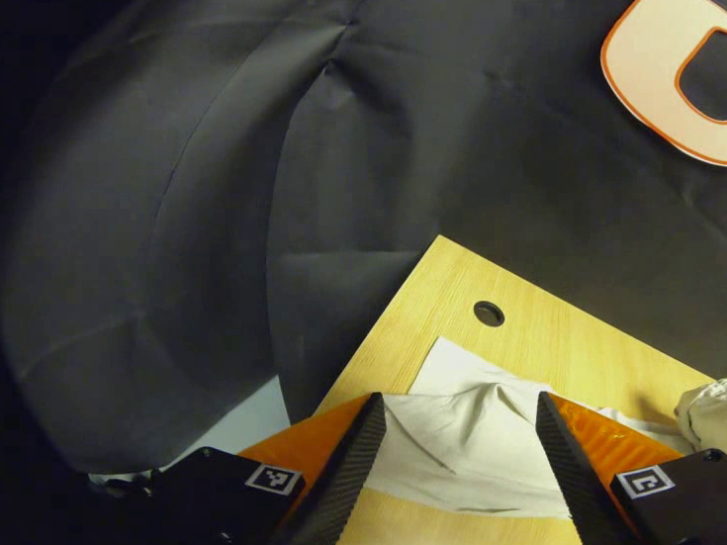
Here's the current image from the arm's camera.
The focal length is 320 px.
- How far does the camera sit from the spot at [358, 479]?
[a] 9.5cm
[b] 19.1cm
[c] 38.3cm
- a
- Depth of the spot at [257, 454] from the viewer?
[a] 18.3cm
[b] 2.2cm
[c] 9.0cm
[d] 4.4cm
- c
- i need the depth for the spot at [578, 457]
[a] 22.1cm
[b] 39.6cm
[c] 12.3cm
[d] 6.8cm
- d
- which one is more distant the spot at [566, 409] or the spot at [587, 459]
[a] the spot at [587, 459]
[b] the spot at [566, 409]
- b
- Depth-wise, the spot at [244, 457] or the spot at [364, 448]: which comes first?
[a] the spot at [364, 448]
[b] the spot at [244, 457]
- b
